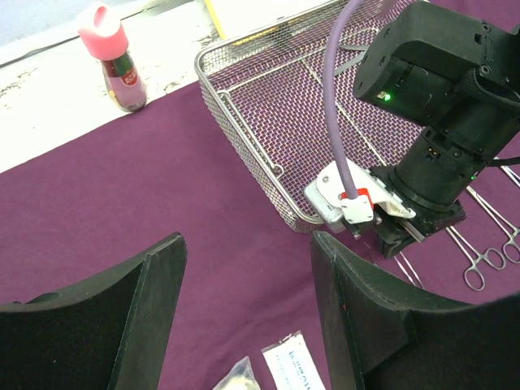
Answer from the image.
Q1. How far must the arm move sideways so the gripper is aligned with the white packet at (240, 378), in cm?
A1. left: 1.4

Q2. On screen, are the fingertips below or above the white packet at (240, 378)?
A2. above

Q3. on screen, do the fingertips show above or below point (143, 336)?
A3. above

